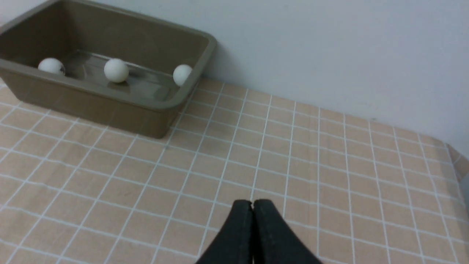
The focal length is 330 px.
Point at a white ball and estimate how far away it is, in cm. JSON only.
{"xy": [116, 69], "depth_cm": 57.7}
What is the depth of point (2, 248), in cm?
36.3
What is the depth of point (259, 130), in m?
0.57
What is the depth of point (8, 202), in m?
0.40
